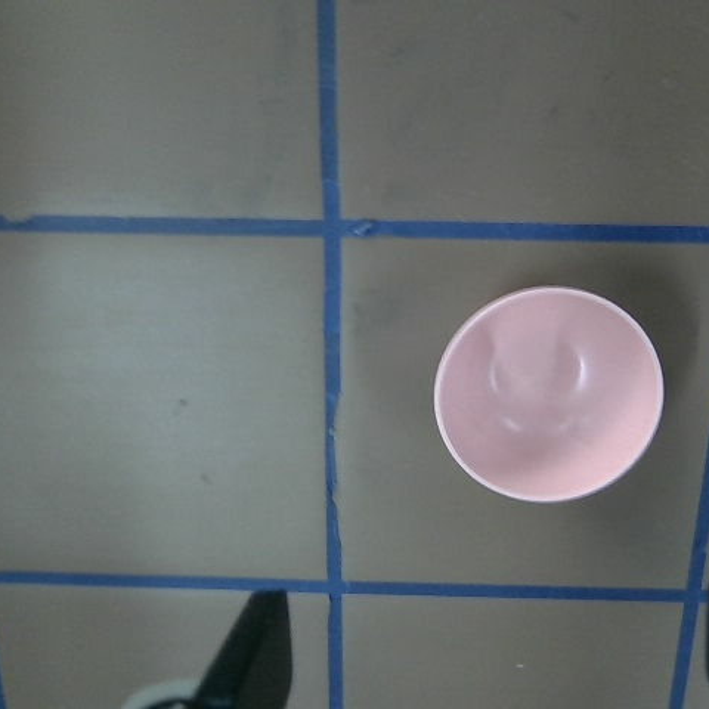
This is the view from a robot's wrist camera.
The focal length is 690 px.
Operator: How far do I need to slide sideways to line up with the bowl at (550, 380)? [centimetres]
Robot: right: 5.0 cm
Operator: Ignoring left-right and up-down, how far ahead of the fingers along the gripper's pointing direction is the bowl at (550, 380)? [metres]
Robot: 0.253 m
